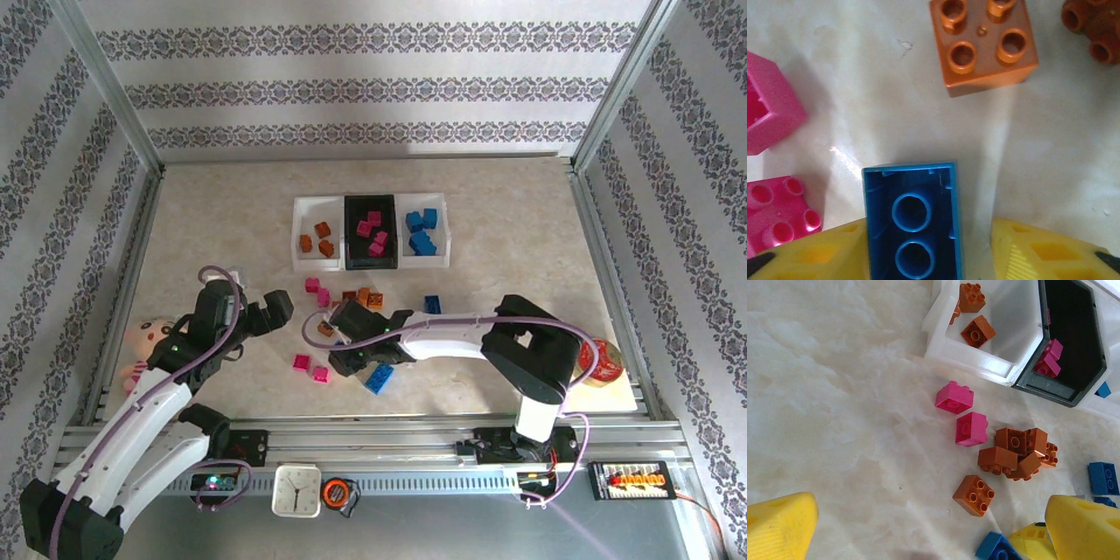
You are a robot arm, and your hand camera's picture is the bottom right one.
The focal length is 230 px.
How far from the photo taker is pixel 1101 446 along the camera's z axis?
39.1 cm

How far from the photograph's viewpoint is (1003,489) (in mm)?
280

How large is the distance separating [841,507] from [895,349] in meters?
0.175

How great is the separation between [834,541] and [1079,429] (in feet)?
1.264

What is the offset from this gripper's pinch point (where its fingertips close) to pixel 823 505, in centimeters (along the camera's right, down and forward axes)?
(-9.2, 3.7, 10.1)

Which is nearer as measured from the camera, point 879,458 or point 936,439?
point 879,458

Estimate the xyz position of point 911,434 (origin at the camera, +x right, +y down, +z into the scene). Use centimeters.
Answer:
(-1.9, 1.4, 24.6)

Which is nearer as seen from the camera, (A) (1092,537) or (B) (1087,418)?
(A) (1092,537)

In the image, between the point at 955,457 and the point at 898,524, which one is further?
the point at 955,457

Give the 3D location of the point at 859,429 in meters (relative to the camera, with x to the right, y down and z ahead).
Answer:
(-0.069, 0.008, 0.224)

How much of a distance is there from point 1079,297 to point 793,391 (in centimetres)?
41.1

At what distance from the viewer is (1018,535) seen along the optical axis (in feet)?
0.828

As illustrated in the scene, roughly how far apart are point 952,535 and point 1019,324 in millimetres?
259

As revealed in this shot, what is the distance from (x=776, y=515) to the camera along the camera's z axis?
71mm

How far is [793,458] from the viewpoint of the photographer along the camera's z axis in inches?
7.63

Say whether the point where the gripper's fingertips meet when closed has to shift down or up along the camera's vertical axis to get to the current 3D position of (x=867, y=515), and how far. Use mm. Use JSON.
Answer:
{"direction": "down", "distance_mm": 50}

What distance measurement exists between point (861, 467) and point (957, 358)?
0.498 feet

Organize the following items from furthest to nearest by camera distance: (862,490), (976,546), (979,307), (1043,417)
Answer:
(1043,417), (979,307), (976,546), (862,490)

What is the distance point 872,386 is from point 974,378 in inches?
5.35

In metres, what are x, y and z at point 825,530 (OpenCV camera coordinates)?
(-0.088, 0.091, 0.190)

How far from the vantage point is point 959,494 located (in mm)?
242

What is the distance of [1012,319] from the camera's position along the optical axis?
0.300 metres

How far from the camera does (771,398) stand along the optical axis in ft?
0.650

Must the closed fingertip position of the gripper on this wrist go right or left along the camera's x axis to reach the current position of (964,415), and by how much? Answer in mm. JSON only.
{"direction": "right", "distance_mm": 39}

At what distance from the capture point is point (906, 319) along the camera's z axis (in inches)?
11.08

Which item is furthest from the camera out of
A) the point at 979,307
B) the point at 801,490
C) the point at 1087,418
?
the point at 1087,418

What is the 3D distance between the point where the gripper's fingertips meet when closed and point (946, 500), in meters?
0.159
